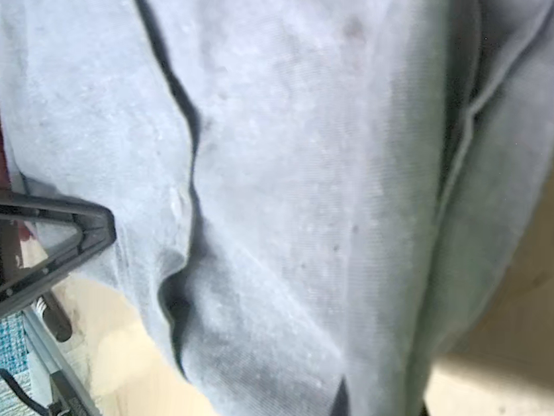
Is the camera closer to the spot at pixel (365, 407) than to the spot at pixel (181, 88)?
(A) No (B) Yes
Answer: B
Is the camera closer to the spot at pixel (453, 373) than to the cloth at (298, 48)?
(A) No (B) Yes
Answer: A
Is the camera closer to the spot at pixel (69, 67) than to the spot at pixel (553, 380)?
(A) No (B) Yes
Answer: A
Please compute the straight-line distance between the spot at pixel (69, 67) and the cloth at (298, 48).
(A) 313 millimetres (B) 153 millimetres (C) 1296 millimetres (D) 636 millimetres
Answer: B
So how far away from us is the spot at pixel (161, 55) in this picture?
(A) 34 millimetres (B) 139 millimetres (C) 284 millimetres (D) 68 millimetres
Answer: B
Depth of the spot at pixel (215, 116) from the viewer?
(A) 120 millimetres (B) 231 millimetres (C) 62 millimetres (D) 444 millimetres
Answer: A
